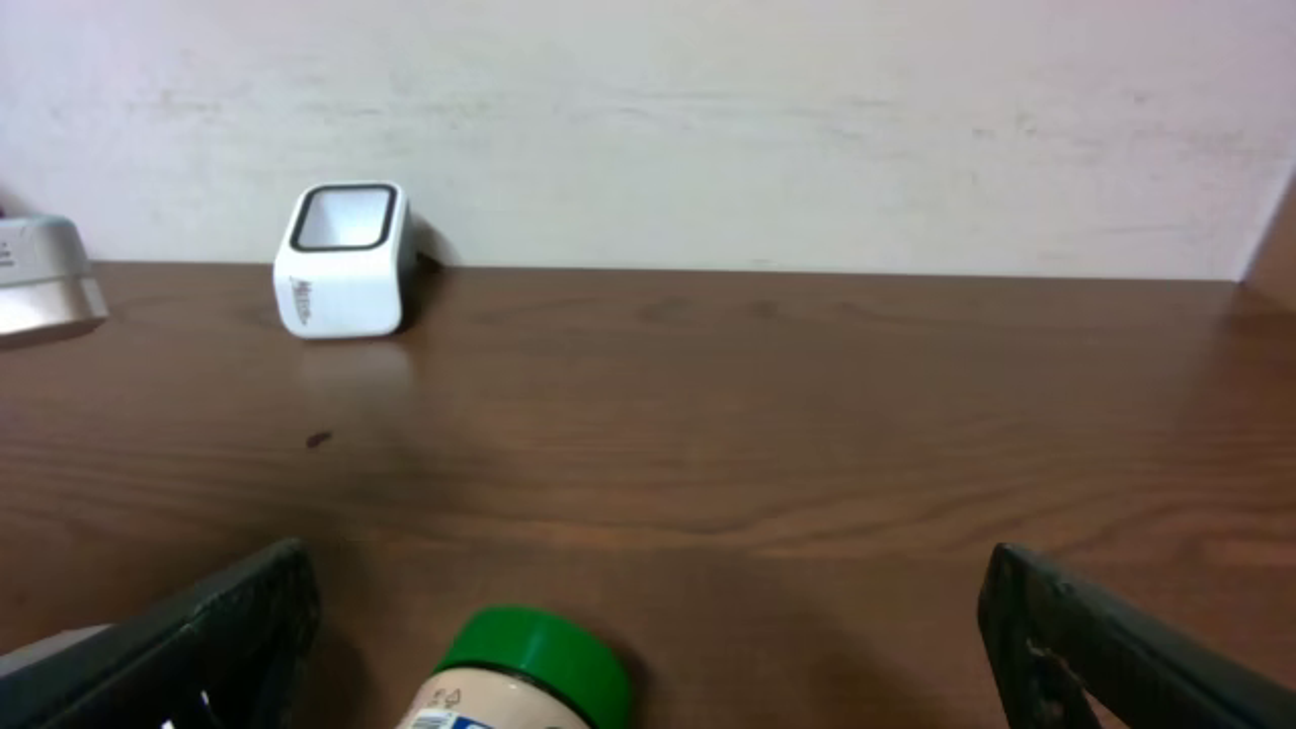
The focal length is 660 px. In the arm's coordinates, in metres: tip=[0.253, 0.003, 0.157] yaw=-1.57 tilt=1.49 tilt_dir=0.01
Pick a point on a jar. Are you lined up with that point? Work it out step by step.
Jar: at (529, 675)
Going straight down, the gripper lands: below the picture
Error right in the picture ≈ -0.037 m
Error up in the picture ≈ 0.058 m
Picture right, in the arm's axes = (cos(yaw), sin(yaw)) = (cos(-1.57), sin(-1.57)) = (0.001, -1.000)
Picture up, in the arm's axes = (-sin(yaw), cos(yaw)) = (1.000, 0.001)
Move = error right · picture right + error up · picture up = -0.037 · (0.001, -1.000) + 0.058 · (1.000, 0.001) = (0.058, 0.037) m
Goal = tip + move = (0.253, 0.003) + (0.058, 0.037) = (0.311, 0.040) m
Length of the move = √(0.058² + 0.037²) = 0.069 m
Lined up (within 0.02 m)? 0.069 ≥ 0.02, so no
